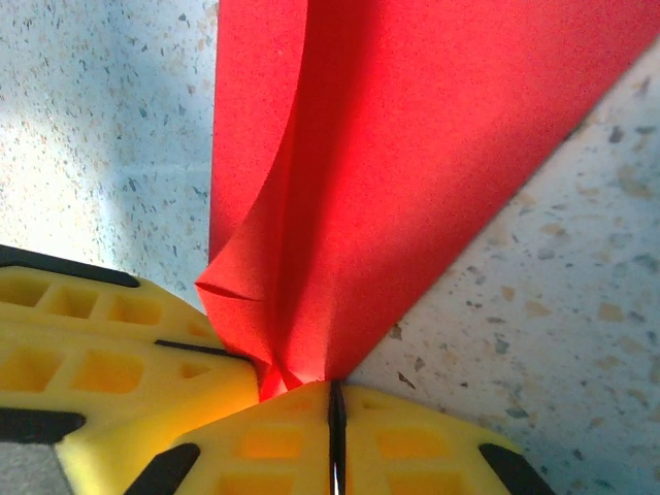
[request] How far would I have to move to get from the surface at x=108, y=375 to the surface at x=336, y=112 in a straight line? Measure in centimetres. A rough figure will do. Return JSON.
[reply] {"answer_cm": 7}
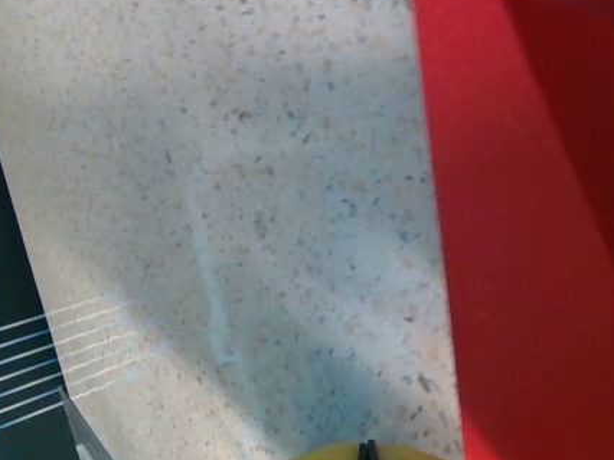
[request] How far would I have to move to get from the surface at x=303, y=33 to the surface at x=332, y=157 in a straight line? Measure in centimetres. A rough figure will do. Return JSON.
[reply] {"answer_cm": 3}
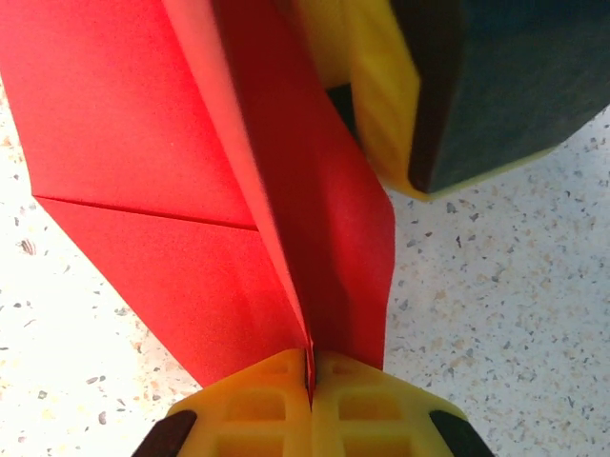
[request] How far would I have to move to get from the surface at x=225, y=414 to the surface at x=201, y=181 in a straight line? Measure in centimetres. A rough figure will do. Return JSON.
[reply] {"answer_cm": 6}
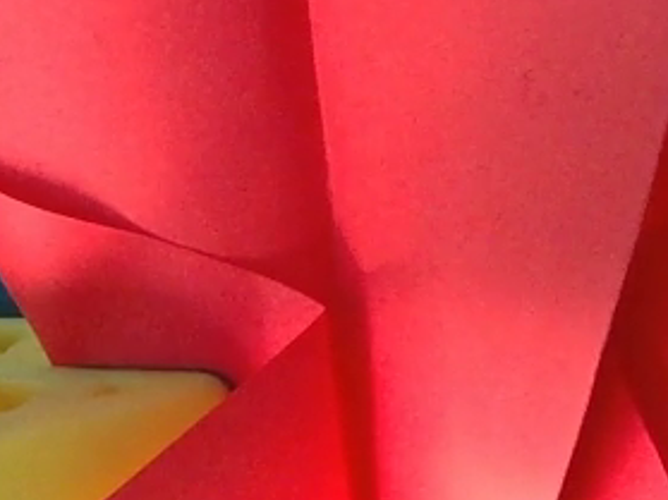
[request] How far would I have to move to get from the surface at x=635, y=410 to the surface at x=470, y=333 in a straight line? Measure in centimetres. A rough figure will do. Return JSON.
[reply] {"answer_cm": 2}
